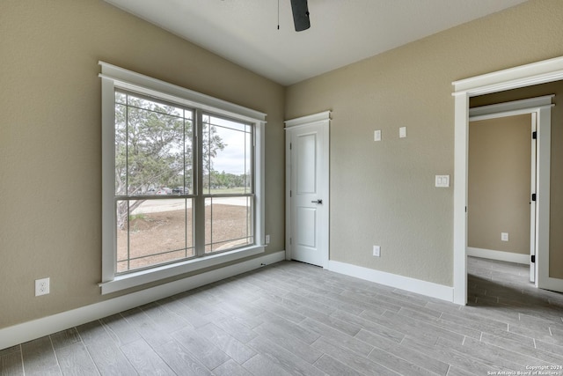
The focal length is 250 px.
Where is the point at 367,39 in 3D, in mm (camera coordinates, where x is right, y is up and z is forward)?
(949, 1645, 2736)

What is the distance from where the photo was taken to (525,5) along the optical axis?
7.16 feet

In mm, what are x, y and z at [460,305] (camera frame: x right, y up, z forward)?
(1761, -1159, 2432)

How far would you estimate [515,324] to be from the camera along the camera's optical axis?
2080mm

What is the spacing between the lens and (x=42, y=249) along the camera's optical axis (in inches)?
75.8

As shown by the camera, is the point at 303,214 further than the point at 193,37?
Yes

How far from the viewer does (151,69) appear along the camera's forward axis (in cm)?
250

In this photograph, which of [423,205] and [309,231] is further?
[309,231]

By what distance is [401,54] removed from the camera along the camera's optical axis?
2.87 meters

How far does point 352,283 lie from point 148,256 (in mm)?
2350

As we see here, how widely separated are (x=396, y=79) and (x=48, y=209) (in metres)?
3.63

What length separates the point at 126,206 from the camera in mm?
2402

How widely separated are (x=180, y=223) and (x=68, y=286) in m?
1.08

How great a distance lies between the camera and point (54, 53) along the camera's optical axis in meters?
1.97

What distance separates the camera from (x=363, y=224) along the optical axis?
319 cm

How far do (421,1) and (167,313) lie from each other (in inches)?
142

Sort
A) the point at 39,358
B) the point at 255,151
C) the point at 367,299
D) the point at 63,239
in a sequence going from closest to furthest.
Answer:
the point at 39,358 < the point at 63,239 < the point at 367,299 < the point at 255,151

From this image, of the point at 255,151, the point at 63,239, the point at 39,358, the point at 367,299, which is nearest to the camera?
the point at 39,358

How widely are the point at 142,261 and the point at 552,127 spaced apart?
470 cm

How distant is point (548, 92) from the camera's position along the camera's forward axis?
2.81 meters

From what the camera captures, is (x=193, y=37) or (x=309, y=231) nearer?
(x=193, y=37)

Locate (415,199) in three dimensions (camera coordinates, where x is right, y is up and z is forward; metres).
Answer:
(1.51, -0.13, 2.79)

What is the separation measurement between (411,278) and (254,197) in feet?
7.35
